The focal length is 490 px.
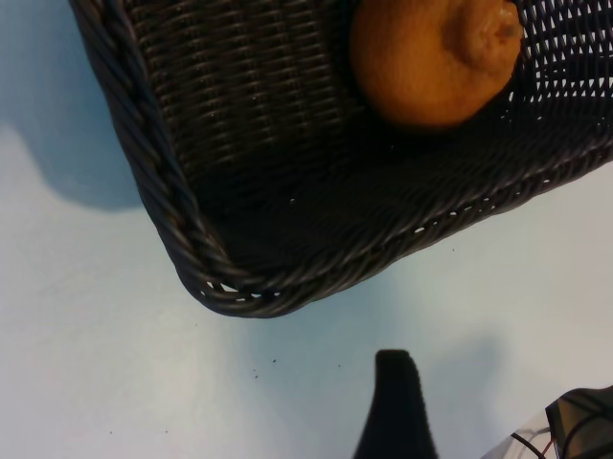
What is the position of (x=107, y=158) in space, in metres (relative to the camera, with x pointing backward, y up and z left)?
(-0.208, 0.025, 0.085)

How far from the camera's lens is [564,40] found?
0.872 ft

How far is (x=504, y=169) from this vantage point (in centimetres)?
20.9

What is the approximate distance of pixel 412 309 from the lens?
281 millimetres

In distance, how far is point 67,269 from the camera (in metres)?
0.204

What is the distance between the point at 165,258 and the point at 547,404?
283 mm

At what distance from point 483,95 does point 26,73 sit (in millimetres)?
191

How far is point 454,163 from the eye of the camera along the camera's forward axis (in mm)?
229

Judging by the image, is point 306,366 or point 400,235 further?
point 306,366

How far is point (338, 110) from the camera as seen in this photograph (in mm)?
240

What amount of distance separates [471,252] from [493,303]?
0.039 m

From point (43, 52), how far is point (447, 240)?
220 mm

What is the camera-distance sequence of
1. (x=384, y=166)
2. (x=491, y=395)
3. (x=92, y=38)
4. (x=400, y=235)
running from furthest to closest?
(x=491, y=395) > (x=384, y=166) > (x=400, y=235) > (x=92, y=38)

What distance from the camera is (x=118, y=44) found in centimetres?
14.2

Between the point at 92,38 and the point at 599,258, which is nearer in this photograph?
the point at 92,38

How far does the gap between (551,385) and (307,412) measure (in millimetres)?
194

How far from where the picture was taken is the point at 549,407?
35.5cm

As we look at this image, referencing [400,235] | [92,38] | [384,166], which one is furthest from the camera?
[384,166]

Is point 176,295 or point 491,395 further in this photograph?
point 491,395

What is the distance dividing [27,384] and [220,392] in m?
0.080

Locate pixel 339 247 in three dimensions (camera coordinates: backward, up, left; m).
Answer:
(-0.178, -0.010, -0.010)

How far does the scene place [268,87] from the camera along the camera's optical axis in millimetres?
223

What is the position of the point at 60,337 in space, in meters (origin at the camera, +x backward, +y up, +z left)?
(-0.204, -0.048, 0.103)
